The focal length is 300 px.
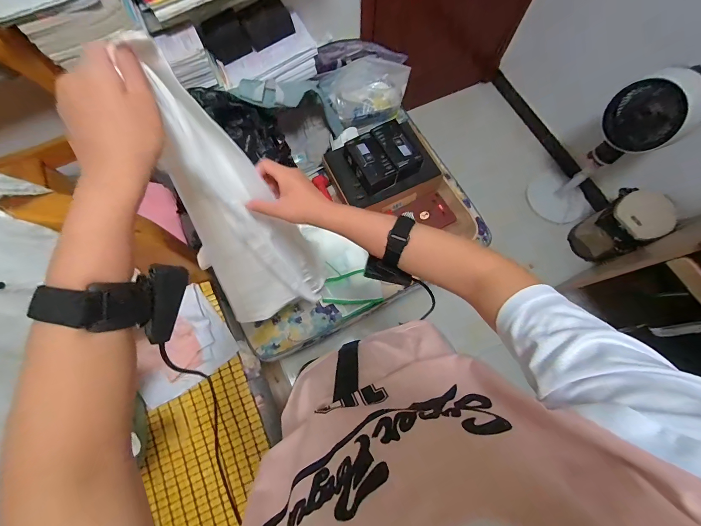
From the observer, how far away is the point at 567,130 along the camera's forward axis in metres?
1.363

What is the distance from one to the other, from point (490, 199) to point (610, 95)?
63.2 centimetres

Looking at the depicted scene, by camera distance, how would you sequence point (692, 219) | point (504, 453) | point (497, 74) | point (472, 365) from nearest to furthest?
point (504, 453), point (472, 365), point (692, 219), point (497, 74)

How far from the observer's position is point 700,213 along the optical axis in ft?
3.592

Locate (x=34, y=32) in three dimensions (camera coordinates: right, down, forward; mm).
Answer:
(-660, -482, 621)

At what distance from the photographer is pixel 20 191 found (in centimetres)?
46.8

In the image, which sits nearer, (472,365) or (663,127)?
(472,365)

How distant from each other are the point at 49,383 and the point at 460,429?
294mm

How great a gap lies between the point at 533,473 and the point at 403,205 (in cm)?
90.0

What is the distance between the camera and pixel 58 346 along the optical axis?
207 millimetres

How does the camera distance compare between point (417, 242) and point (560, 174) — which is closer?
point (417, 242)

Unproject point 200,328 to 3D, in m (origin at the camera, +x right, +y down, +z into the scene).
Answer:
(-0.444, 0.195, 0.878)

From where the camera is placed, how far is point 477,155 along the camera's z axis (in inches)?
60.74

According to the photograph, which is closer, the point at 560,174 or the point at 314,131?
the point at 314,131

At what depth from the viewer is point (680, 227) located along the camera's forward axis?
115.4 centimetres

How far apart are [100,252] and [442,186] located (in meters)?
1.029

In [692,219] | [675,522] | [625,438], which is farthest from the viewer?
[692,219]

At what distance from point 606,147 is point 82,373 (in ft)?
5.158

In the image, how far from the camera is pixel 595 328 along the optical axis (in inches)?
9.93

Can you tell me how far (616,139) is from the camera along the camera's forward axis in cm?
110.4

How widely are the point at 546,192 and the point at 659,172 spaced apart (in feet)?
1.278

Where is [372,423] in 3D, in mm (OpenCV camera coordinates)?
(20, 148, 274)

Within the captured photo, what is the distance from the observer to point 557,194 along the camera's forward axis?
4.665ft
